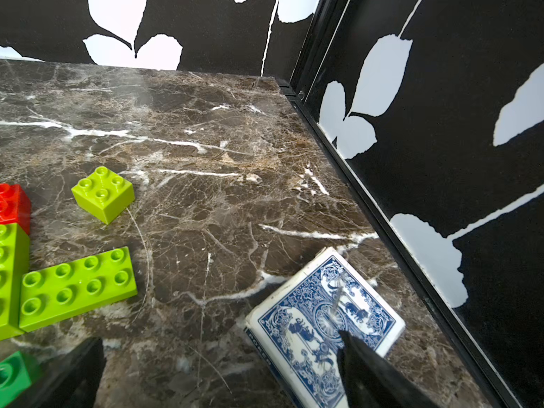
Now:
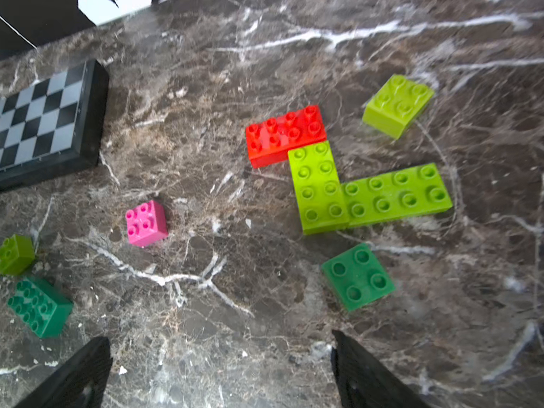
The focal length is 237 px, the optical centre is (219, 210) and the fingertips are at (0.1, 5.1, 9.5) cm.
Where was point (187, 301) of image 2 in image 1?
out of view
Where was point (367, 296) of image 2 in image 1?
out of view
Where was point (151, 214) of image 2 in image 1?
out of view
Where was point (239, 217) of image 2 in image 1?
out of view
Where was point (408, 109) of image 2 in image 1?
[106, 196]
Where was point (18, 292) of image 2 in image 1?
out of view
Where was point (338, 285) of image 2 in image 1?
out of view
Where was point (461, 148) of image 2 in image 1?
[157, 233]
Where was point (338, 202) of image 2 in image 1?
[1, 299]
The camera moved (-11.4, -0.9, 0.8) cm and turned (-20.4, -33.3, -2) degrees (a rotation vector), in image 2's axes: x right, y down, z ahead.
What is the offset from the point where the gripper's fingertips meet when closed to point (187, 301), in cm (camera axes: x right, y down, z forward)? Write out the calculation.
In image 1: out of view, so can't triangulate
Depth by eye ≈ 20.8 cm
Right of the camera ≈ -2.8 cm
Down from the camera ≈ 7.4 cm
Offset = (right, down, depth) - fingertips = (-2.8, 7.4, 20.8) - (0.1, 5.1, 9.5) = (-2.9, 2.3, 11.3) cm
Between the fingers? no
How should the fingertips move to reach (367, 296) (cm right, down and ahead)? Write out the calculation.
In image 1: out of view, so can't triangulate
Depth by eye ≈ 14.8 cm
Right of the camera ≈ 9.2 cm
Down from the camera ≈ 5.0 cm
Offset = (right, down, depth) - fingertips = (9.2, 5.0, 14.8) - (0.1, 5.1, 9.5) = (9.1, -0.1, 5.3) cm
Between the fingers? no
